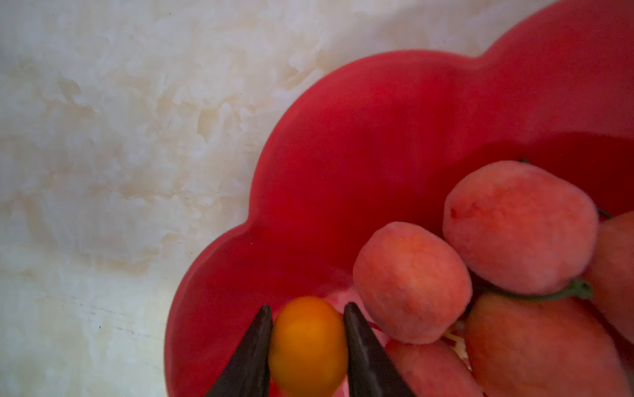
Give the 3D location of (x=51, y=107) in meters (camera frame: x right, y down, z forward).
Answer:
(-0.214, -0.063, 0.185)

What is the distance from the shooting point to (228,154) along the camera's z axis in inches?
5.60

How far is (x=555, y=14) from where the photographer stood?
6.0 centimetres

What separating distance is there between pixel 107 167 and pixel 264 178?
161 mm

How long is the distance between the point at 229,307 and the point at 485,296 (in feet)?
0.334

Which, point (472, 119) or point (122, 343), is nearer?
point (472, 119)

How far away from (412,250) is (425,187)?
0.111 ft

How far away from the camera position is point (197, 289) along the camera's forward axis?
0.086 m

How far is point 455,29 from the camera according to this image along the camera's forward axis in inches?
4.45

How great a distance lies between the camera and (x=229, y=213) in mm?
140

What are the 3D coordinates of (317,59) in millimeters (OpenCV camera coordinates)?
(5, -71, 131)

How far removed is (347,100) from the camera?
75mm

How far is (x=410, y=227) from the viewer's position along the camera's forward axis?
0.086 metres

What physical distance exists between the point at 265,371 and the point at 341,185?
73mm

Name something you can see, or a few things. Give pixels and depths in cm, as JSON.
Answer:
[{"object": "bowl", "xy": [377, 137], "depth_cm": 8.4}, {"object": "orange", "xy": [309, 346], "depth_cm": 7.5}]

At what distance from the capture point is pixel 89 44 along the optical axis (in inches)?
6.96

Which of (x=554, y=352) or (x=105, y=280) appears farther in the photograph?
(x=105, y=280)

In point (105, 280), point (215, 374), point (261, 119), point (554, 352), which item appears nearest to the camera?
point (554, 352)
